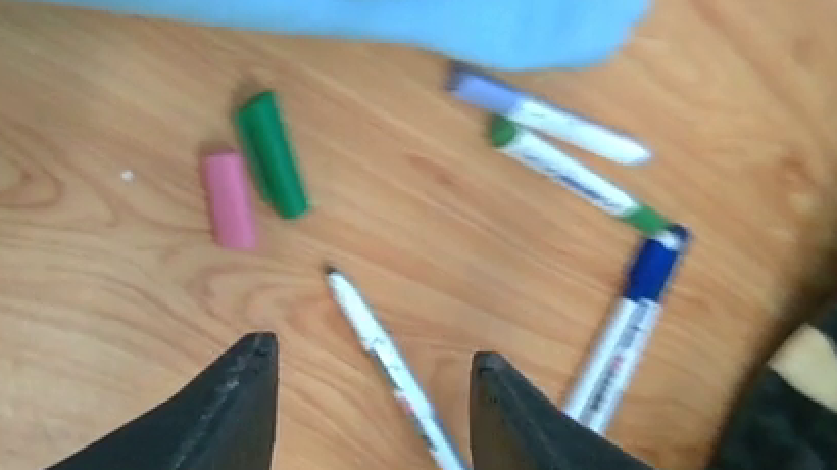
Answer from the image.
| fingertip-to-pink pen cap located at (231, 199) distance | 0.118 meters |
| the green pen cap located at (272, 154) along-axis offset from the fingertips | 0.108 meters |
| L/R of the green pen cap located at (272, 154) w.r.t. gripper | left |
